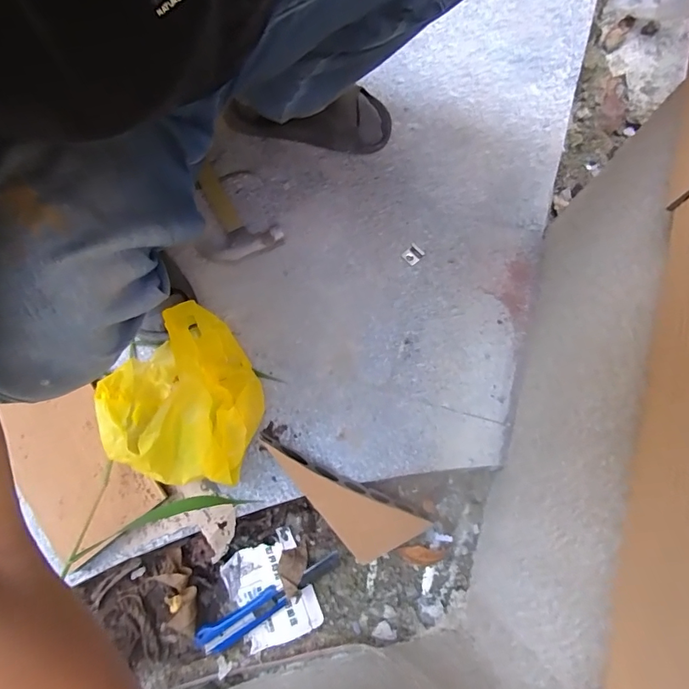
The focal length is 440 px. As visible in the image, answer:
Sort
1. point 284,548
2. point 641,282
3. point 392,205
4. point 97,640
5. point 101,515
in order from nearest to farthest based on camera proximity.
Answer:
point 97,640 < point 641,282 < point 101,515 < point 284,548 < point 392,205

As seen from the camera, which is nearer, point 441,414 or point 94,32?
point 94,32

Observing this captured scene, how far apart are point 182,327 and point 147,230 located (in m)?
0.216

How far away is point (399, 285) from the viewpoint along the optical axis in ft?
2.164

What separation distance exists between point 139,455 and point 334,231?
1.378 ft

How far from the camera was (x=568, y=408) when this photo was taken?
47.3cm

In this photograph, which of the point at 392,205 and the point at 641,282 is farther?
the point at 392,205

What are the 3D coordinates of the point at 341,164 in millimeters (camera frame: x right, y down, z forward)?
(-6, -295, 722)

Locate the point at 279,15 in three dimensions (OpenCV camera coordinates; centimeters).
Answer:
(-6.4, -32.0, 42.7)

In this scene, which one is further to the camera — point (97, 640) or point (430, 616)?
point (430, 616)

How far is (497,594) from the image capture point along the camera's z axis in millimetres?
513

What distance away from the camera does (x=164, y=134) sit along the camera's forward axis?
417 millimetres

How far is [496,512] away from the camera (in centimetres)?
59.0

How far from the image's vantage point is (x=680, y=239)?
0.321 metres

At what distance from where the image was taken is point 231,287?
0.662 metres

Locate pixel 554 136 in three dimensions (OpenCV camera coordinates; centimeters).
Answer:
(34.9, -34.6, 74.3)

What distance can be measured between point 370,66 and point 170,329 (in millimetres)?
421

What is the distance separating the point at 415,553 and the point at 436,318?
1.086 feet

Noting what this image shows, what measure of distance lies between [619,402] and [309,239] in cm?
47.4

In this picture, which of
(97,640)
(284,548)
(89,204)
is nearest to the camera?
(97,640)

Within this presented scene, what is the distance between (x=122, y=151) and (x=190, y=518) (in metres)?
0.446

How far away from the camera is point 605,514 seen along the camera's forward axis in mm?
356

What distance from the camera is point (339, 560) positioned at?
2.006ft
